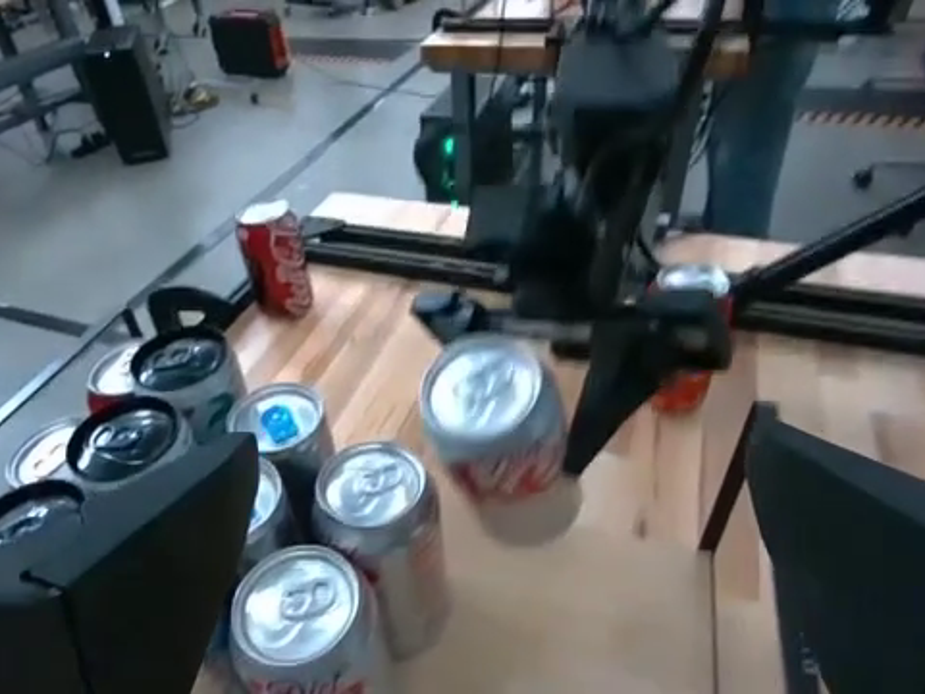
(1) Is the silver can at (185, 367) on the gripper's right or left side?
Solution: left
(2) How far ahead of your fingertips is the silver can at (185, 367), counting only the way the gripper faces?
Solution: 22.1cm
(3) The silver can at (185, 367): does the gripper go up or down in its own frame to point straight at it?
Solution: down
